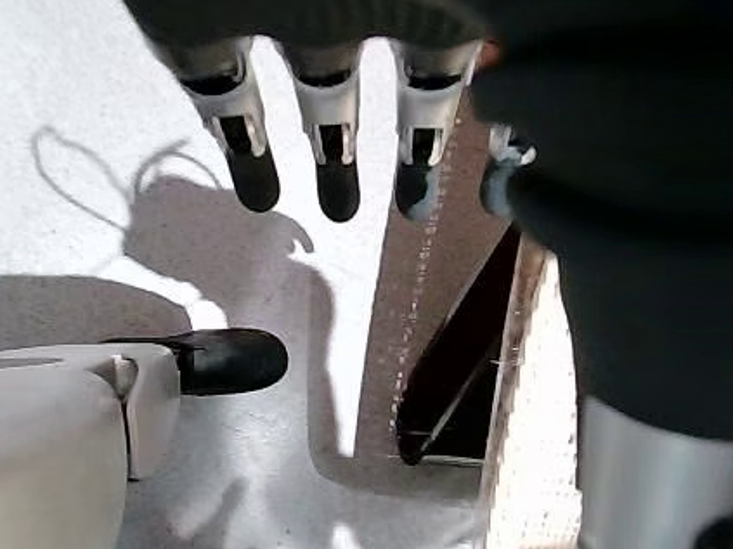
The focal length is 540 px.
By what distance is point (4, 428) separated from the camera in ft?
0.640

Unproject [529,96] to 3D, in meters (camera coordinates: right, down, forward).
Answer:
(0.018, -0.020, 0.067)

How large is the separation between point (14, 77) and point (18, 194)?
0.106m

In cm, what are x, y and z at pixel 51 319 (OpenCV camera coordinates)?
(-30.6, 4.4, 51.5)

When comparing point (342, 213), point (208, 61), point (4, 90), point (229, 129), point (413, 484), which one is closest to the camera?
point (208, 61)

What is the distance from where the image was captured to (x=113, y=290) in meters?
0.533

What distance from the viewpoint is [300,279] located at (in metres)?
0.587

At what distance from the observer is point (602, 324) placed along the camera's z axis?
0.070m

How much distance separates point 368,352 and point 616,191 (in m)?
0.548

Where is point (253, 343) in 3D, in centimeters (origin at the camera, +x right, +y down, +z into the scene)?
(-11.8, 7.2, 55.7)

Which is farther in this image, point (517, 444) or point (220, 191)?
point (220, 191)

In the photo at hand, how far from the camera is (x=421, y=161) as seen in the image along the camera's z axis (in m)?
0.198

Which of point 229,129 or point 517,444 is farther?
point 517,444

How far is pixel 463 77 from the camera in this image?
0.158 meters

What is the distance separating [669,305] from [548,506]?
1.047 feet

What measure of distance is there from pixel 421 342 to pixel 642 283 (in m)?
0.558

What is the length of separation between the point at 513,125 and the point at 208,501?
57.1 centimetres

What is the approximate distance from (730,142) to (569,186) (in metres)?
0.017

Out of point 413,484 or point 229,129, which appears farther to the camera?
point 413,484

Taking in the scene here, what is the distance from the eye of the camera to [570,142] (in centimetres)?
6.5

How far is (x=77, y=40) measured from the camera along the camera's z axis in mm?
539

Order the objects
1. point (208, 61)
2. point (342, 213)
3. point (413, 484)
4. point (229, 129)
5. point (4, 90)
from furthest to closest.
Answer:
point (413, 484), point (4, 90), point (342, 213), point (229, 129), point (208, 61)

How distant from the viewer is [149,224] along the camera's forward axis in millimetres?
548
